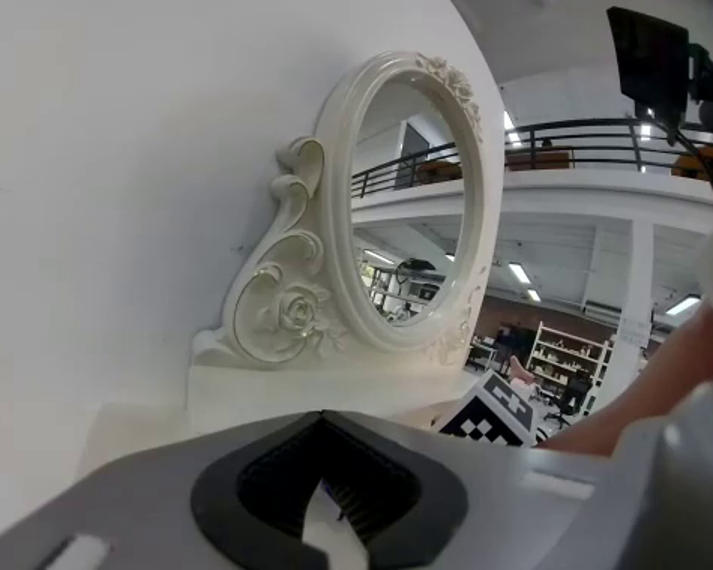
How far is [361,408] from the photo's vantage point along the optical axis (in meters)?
0.271

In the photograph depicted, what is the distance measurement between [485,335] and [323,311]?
20.486ft

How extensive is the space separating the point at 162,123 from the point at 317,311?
0.328m

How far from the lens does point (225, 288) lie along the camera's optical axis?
0.271m

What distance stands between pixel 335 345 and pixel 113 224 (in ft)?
1.158

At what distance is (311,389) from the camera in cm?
29.8

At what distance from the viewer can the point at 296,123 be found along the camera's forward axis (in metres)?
0.297

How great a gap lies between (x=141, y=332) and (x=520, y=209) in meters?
3.160

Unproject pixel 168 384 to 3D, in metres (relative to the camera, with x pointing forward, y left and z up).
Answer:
(0.228, 0.253, -0.136)

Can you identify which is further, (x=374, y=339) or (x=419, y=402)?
(x=374, y=339)

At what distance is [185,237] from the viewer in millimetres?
230

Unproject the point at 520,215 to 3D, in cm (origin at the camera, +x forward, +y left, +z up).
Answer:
(243.7, -195.5, 83.7)

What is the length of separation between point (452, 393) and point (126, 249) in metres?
0.589

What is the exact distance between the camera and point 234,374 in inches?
9.97

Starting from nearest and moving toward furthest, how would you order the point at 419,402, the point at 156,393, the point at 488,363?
the point at 156,393 < the point at 419,402 < the point at 488,363

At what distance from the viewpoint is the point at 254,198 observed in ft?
0.915

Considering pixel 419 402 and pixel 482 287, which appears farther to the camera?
pixel 482 287

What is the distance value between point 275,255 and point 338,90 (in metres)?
0.291

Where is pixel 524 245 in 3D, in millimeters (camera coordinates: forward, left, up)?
(3534, -2886, 702)

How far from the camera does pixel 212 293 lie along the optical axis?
0.260m

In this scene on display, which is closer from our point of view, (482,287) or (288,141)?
(288,141)

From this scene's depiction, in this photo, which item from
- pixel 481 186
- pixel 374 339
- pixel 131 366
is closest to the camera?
pixel 131 366

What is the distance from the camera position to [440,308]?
567 mm
